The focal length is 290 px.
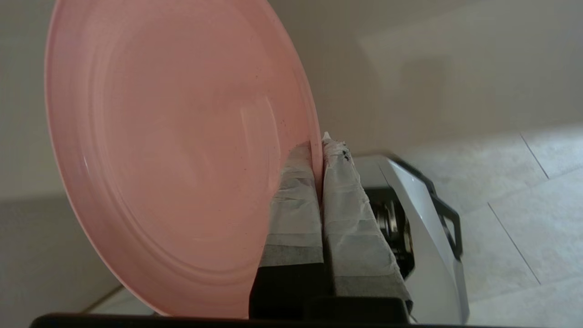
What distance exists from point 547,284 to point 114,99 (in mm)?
1332

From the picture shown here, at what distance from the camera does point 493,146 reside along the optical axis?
37.22 inches

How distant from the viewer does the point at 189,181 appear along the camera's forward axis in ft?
0.693

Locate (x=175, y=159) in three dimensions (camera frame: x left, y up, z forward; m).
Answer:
(0.084, 0.005, 0.211)

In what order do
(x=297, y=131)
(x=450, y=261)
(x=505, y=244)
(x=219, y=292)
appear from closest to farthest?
(x=297, y=131) → (x=219, y=292) → (x=450, y=261) → (x=505, y=244)

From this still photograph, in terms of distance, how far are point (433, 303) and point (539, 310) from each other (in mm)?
450

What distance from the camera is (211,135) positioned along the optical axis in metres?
0.201

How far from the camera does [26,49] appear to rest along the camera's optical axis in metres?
0.300

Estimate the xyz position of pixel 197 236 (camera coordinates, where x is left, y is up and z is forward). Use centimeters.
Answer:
(6.8, -5.1, 21.1)

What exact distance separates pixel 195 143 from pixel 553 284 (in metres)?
1.284

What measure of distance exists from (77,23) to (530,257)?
4.244 feet

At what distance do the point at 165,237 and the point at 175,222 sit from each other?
0.53 inches

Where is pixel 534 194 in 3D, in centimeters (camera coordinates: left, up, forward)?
(-78.0, -9.2, 93.3)

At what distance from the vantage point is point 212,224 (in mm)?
209

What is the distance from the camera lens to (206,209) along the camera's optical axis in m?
0.210

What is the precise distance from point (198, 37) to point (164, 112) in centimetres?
5.9

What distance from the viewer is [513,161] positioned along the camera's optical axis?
93.4 cm

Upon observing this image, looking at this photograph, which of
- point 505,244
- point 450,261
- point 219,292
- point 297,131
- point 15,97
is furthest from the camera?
point 505,244

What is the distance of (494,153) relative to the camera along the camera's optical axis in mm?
950

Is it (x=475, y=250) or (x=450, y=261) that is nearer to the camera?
(x=450, y=261)

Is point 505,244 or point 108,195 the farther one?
point 505,244

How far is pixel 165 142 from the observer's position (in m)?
0.210
